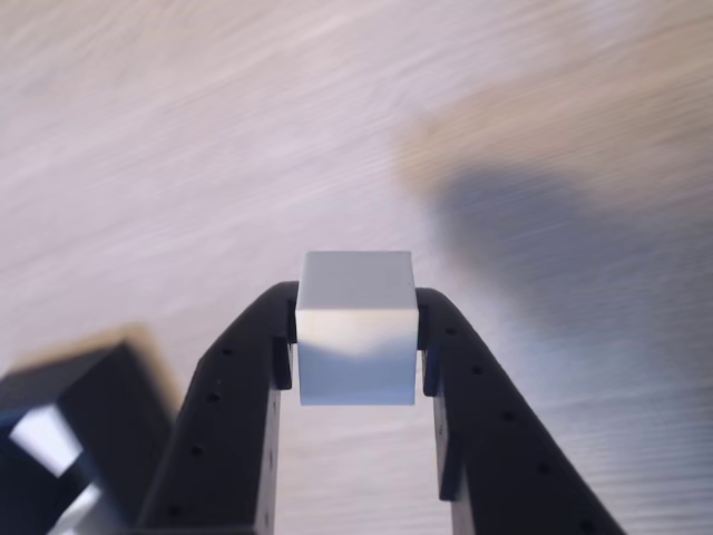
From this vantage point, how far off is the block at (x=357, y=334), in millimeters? 108 millimeters
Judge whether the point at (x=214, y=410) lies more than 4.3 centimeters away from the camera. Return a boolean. true
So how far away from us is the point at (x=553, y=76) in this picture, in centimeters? 15.4 centimeters
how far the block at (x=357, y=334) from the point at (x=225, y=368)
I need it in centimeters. 3.0 centimeters
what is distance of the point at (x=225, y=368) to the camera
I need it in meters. 0.091 meters
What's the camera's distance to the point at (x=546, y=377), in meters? 0.174 meters
